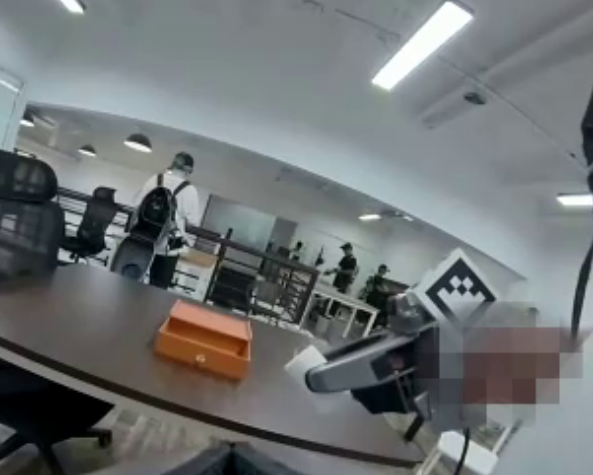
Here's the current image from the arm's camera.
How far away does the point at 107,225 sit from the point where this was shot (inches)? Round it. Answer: About 115 inches from the camera.
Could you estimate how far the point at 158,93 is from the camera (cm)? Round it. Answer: It's 327 centimetres away.
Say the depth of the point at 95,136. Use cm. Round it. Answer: 436 centimetres or so.
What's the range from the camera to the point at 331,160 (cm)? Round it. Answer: Maybe 375 centimetres.
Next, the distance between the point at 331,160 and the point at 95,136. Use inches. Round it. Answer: Straight line: 154 inches.
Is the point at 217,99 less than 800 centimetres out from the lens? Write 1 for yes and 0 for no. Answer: 1
